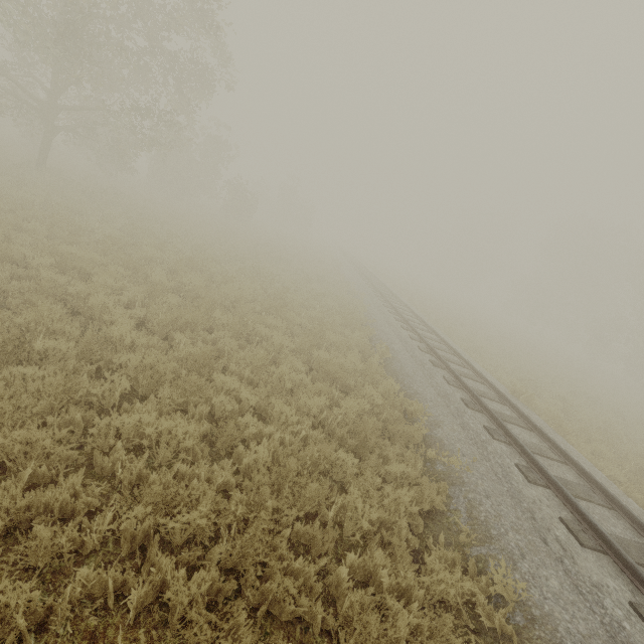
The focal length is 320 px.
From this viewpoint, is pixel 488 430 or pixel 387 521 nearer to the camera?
pixel 387 521

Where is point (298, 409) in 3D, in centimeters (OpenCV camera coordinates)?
(-43, 158, 585)

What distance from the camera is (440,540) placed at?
4484mm

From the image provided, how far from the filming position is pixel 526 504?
5465mm

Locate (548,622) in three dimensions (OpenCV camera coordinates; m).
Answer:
(2.58, 3.41, 3.66)

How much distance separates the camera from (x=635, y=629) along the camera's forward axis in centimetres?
384

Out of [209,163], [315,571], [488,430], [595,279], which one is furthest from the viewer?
[595,279]

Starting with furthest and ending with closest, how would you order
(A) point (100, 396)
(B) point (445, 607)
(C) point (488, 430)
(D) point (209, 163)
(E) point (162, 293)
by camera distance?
(D) point (209, 163), (E) point (162, 293), (C) point (488, 430), (A) point (100, 396), (B) point (445, 607)

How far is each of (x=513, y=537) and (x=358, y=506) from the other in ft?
8.39

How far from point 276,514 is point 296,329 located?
636 cm

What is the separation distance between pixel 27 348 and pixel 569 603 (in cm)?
769

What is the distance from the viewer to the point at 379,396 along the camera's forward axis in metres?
7.02

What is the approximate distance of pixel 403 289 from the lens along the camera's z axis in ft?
107

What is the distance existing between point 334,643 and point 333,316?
10.5 metres

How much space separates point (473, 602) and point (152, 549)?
12.4 feet

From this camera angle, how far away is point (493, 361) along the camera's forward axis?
16750mm

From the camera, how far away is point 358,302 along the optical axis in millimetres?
15938

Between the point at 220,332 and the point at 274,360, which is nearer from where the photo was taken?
the point at 220,332

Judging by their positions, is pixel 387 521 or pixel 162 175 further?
pixel 162 175

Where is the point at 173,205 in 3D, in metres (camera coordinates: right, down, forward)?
(-10.55, -8.26, 22.89)

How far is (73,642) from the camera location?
246 centimetres

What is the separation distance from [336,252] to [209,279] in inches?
1287
